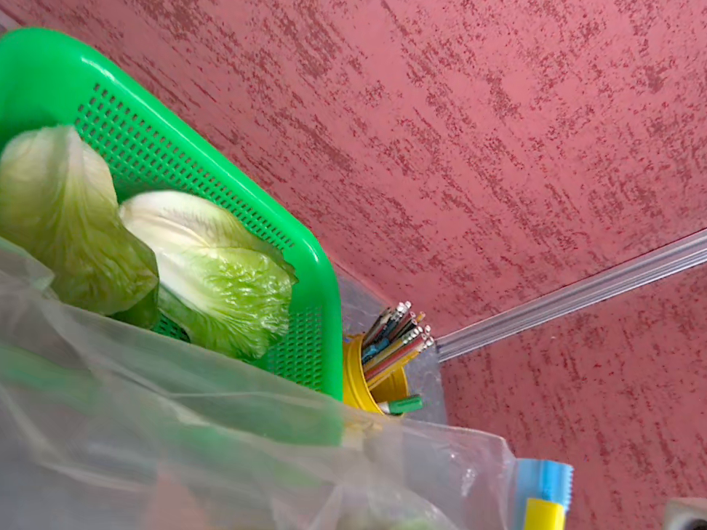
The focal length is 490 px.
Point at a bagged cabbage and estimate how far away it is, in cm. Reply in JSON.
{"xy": [46, 204], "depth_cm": 32.6}
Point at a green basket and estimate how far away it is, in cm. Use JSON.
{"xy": [41, 80], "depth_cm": 38.2}
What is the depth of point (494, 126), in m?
0.601
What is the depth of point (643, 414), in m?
0.760
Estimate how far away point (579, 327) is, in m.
0.877
